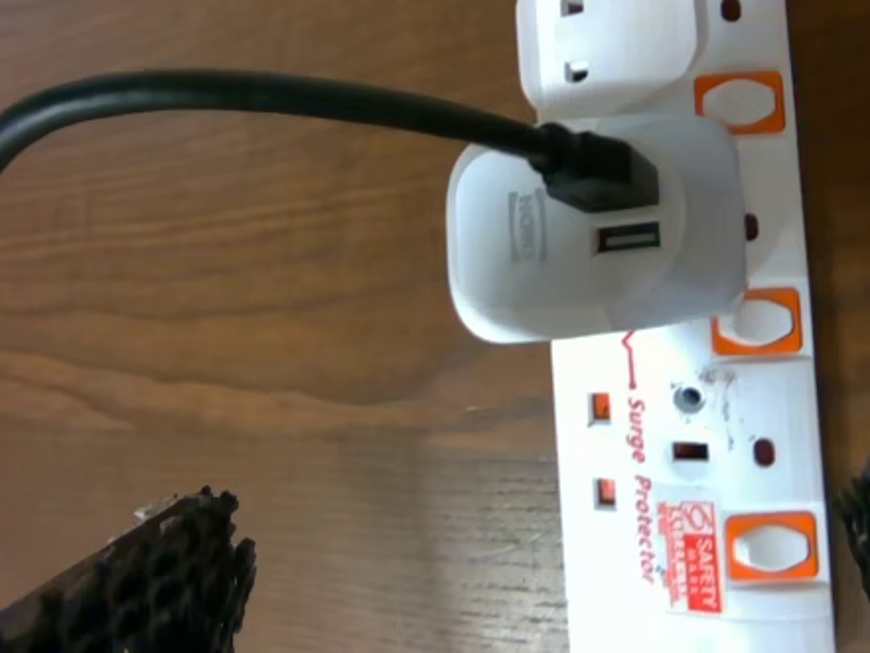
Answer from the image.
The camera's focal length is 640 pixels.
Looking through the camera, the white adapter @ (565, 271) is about 13.7 centimetres away.
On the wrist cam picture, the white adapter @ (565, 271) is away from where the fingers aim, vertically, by 1.9 centimetres up.
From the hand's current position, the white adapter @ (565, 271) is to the right.
